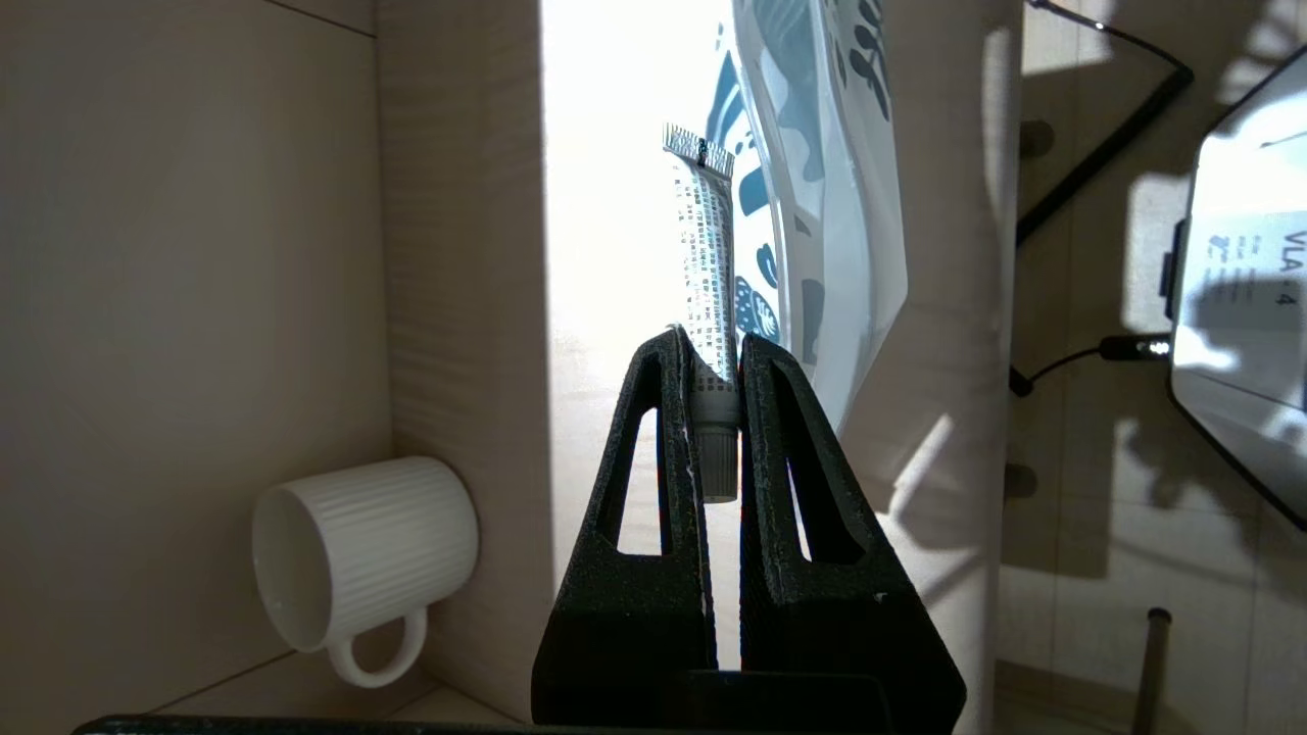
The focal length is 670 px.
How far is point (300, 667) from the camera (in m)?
0.409
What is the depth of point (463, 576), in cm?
40.1
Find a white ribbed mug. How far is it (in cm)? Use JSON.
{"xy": [362, 545], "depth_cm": 34.2}
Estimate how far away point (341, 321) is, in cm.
41.8
